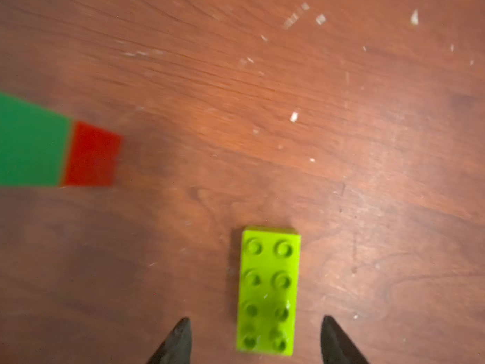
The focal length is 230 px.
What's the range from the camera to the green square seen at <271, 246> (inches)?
Around 4.9 inches.
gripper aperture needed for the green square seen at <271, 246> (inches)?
Around 1.2 inches.
